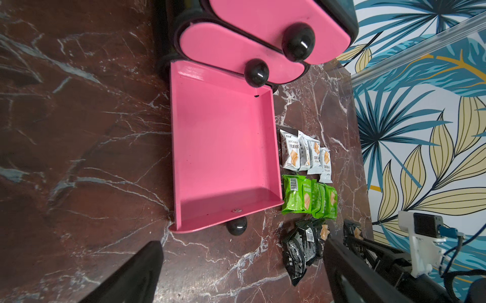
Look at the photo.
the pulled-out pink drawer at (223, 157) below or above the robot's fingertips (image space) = above
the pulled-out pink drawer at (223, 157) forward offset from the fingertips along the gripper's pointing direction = 16.4 centimetres
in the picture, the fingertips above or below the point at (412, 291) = above
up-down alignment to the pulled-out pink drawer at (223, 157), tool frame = 3.7 centimetres down
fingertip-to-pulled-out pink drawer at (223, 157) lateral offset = 2.9 centimetres left
